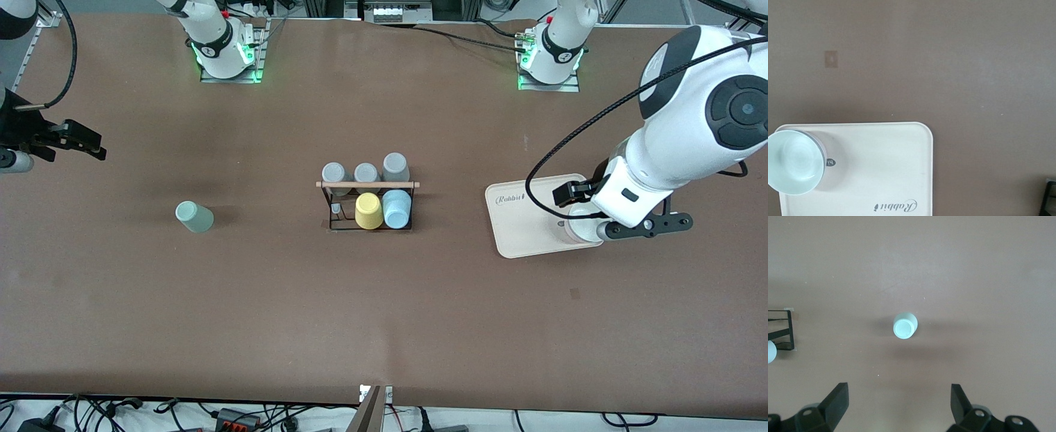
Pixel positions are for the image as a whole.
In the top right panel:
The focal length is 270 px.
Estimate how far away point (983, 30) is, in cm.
46.0
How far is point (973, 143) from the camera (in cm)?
50.4
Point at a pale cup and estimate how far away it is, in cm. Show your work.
Pixel: (793, 160)
Edge pixels: (791, 130), (791, 194)
Span in pixels = 194 − 130 = 64 px
Physical span ≈ 11.8 cm
Depth = focal length × physical span ÷ span in pixels = 270 × 11.8 ÷ 64 = 49.8 cm
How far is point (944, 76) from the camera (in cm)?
48.1
